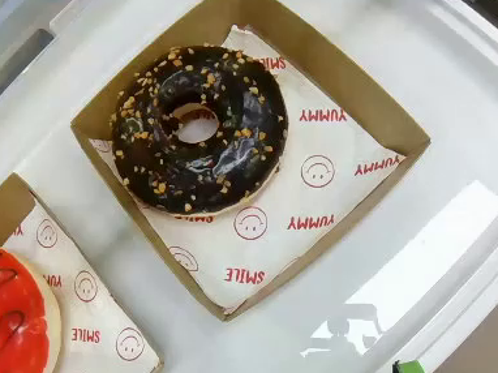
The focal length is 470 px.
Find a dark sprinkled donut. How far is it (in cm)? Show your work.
Location: (183, 179)
Opposite edges: (114, 138), (287, 120)
Size in the image = √((287 - 114)² + (138 - 120)²) = 174 px
True size ≈ 8.8 cm
Distance from the camera = focal length · true size / size in the image = 470 · 8.8 / 174 = 23.8 cm
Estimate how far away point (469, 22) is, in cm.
21.4
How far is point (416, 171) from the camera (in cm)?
22.8
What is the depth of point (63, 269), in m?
0.262
